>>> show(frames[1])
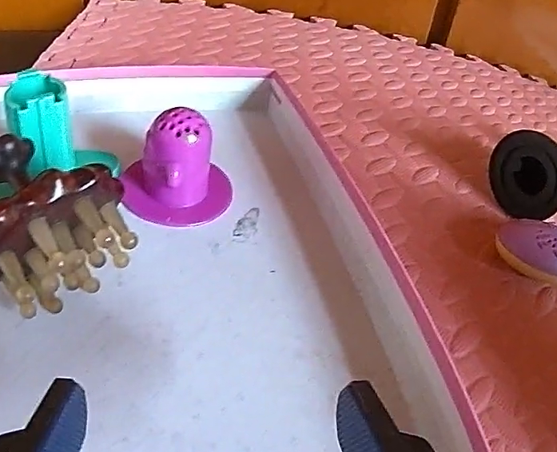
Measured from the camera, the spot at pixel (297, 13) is 489 mm away.
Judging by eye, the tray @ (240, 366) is 178 mm from the camera.
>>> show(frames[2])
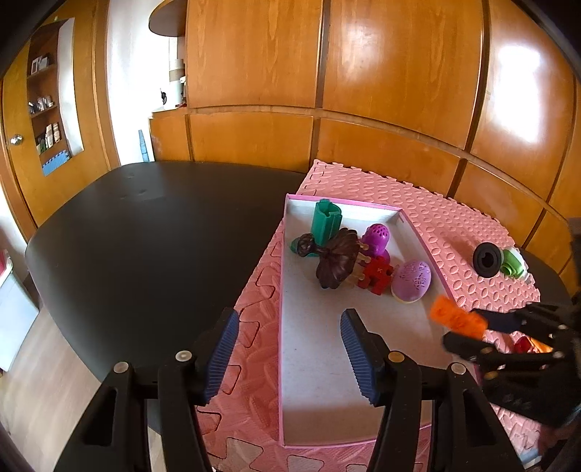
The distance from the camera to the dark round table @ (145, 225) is 347 mm.
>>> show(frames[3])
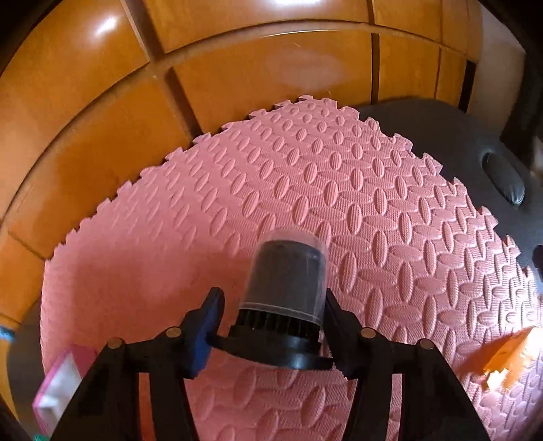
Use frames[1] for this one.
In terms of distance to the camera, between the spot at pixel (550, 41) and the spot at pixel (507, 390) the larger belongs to the spot at pixel (550, 41).
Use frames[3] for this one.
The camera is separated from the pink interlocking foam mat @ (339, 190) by 168 mm.
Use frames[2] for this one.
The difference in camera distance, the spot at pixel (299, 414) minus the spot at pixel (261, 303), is -77 mm.
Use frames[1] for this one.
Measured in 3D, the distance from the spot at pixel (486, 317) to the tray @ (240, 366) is 129 mm.
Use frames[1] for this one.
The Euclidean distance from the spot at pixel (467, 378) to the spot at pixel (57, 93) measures 221 mm.
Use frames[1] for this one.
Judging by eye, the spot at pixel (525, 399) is 197 mm from the camera.
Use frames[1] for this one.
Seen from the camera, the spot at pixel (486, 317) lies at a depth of 229 mm.
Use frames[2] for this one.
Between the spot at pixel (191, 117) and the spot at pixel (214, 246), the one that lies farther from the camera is the spot at pixel (191, 117).
